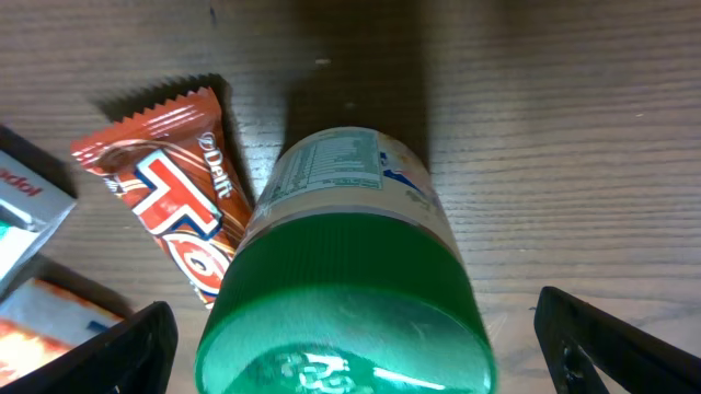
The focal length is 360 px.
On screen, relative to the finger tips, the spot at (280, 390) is lower.
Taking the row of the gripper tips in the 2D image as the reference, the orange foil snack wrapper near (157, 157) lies above it.
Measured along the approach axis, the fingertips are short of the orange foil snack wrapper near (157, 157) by 0.042 m.
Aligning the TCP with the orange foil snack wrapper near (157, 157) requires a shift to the left.
